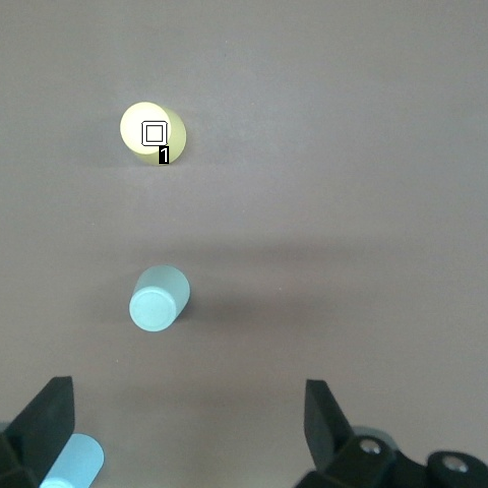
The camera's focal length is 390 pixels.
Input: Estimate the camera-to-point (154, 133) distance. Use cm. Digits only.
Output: 43.5
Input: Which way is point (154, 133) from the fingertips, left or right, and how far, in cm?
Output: 5.8 left
